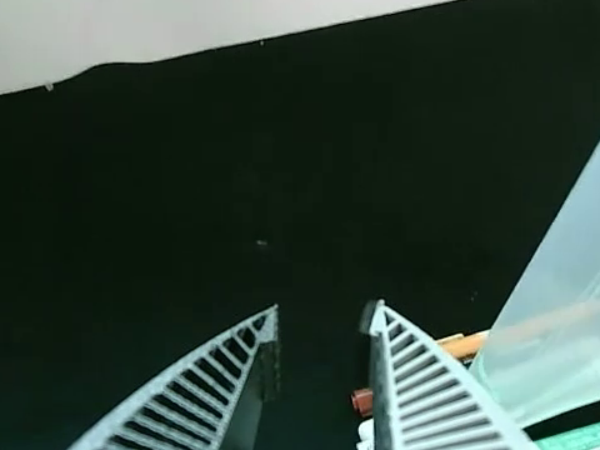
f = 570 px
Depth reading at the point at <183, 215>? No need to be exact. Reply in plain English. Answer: I'd estimate 36 centimetres.
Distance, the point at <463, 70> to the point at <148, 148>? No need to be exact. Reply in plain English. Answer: That's roughly 23 centimetres.
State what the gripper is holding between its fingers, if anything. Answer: The gripper isn't holding anything; the space between its open fingers is empty.
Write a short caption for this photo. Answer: Wrist view of an open gripper over a dark surface
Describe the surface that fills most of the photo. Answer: It is a plain, very dark, nearly black surface with a few tiny pale specks and a whitish area beyond its top edge.
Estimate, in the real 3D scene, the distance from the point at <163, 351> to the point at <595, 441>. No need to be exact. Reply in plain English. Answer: The distance is about 23 centimetres.
